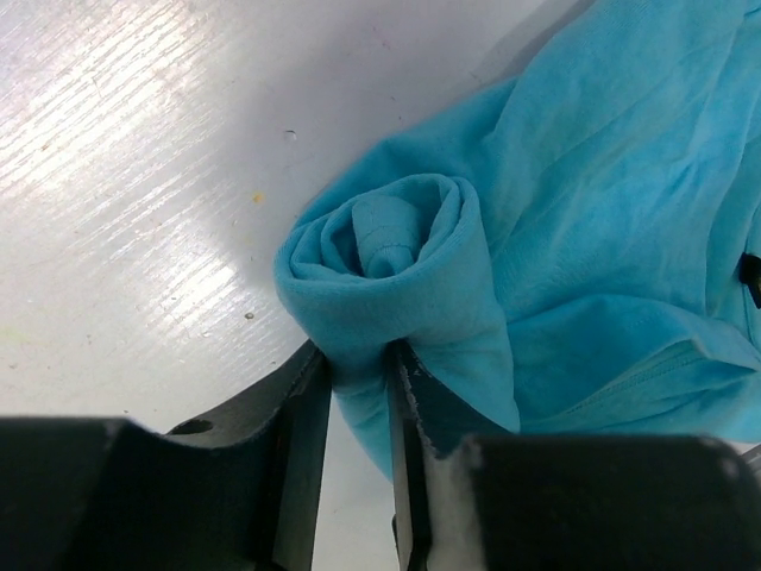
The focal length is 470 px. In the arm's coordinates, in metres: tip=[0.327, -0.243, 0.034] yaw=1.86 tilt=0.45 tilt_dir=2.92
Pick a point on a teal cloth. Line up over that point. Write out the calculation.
Teal cloth: pixel (551, 234)
Where the gripper would land: (360, 343)
Gap right in the image ≈ 0.069 m
Gap up in the image ≈ 0.028 m
Image right, in the arm's axes = (cos(yaw), sin(yaw)) = (cos(1.86), sin(1.86)) = (-0.285, 0.958)
Image up, in the arm's axes = (-sin(yaw), cos(yaw)) = (-0.958, -0.285)
Move = gap right * image right + gap up * image up = 0.069 * (-0.285, 0.958) + 0.028 * (-0.958, -0.285) = (-0.046, 0.058) m
Goal = tip + move = (0.327, -0.243) + (-0.046, 0.058) = (0.281, -0.185) m
Length of the move = sqrt((-0.046)^2 + 0.058^2) = 0.074 m
Lined up before the move (within 0.02 m)? 0.074 >= 0.02, so no
